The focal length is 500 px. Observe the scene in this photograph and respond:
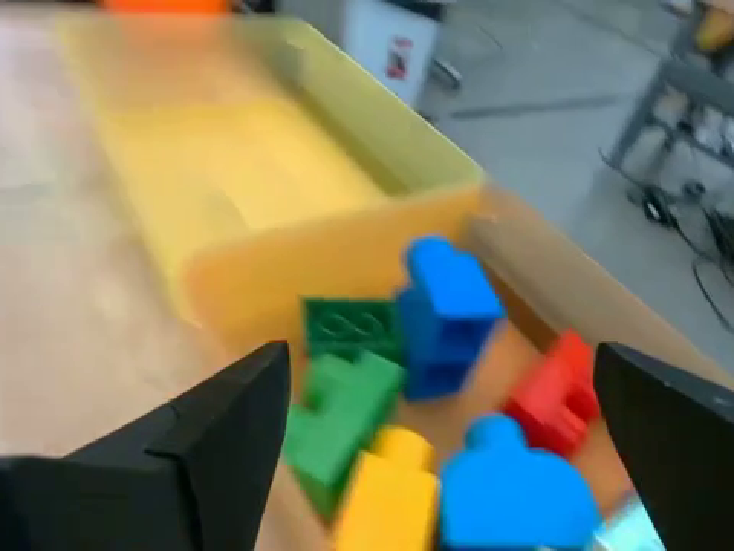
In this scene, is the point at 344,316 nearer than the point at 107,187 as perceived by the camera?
Yes

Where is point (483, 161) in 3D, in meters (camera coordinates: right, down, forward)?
(0.542, -0.525, 2.248)

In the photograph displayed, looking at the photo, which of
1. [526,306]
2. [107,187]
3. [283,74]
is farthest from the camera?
[283,74]

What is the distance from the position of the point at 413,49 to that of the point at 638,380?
2.174m

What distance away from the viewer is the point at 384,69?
2080mm

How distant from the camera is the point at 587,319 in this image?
257 mm

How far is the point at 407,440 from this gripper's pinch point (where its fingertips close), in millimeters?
109

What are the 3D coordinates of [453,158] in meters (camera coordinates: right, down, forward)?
(0.054, -0.073, 0.306)

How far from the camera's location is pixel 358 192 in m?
0.367

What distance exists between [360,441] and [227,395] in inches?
5.08

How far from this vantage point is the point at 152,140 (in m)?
0.372

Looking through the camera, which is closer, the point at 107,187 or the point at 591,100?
the point at 107,187

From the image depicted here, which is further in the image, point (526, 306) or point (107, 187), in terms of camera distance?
point (107, 187)

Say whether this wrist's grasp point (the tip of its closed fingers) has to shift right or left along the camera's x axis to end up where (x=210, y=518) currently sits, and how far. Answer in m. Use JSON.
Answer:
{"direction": "left", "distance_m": 0.040}

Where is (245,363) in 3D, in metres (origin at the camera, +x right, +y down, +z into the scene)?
(-0.023, 0.017, 0.094)

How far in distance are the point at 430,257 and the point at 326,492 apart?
0.368ft

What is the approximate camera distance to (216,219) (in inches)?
12.71

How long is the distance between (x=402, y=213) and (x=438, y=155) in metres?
0.077

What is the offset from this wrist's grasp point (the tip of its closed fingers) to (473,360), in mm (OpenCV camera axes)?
(33, 22, 127)

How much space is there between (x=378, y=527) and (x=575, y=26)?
16.866 ft

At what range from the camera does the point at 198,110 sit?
1.352ft

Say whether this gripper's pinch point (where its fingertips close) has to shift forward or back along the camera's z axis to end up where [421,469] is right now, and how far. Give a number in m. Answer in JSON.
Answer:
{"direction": "forward", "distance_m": 0.090}

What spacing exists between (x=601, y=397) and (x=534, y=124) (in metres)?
2.819

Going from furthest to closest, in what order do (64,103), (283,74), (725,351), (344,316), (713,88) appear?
(713,88), (725,351), (283,74), (64,103), (344,316)

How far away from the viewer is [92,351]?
24.1 cm

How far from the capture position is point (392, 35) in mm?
1967

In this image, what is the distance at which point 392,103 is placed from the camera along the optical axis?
0.345m
